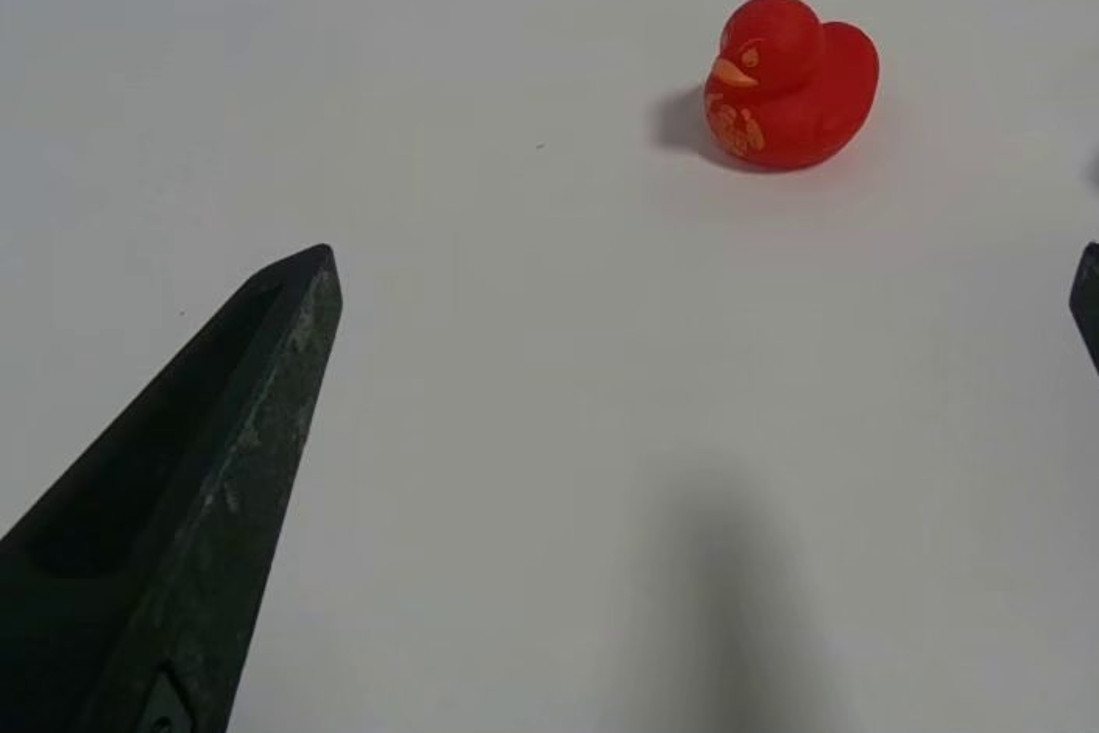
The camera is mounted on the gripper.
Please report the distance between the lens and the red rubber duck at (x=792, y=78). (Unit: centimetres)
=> 25.3
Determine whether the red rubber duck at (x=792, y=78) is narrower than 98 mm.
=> yes
